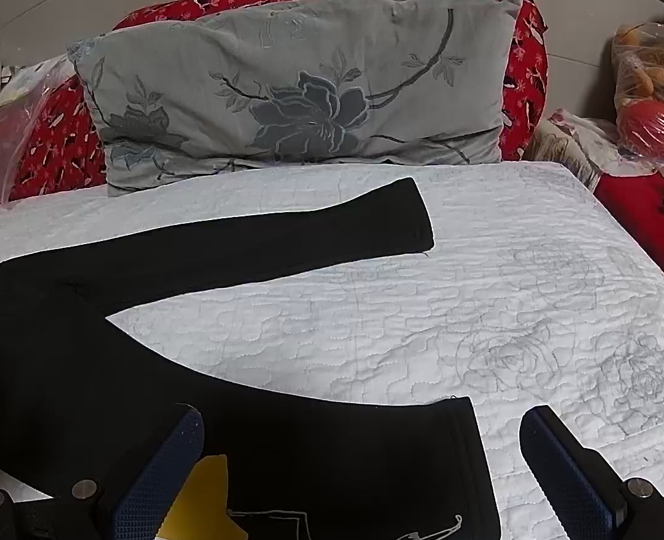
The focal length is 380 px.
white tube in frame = No.
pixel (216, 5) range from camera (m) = 0.475
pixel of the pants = (116, 359)
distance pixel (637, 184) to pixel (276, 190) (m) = 0.640
